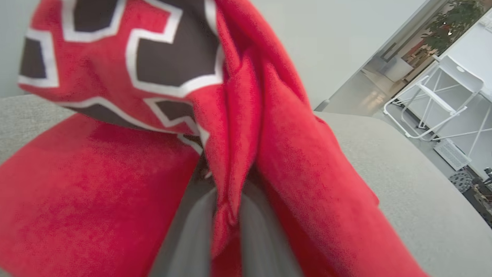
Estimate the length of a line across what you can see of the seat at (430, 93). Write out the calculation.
True size ≈ 53.5 cm
Edges: (417, 80), (453, 117)
Size in pixels = √((453 − 417)² + (117 − 80)²) = 52 px
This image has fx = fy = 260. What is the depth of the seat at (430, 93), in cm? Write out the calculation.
Depth = focal length × true size / size in pixels = 260 × 53.5 / 52 = 267.5 cm
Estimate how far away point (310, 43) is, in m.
0.789
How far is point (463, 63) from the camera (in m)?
2.497
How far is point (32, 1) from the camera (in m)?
0.410
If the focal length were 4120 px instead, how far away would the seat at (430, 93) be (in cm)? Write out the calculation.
Depth = focal length × true size / size in pixels = 4120 × 53.5 / 52 = 4238.8 cm
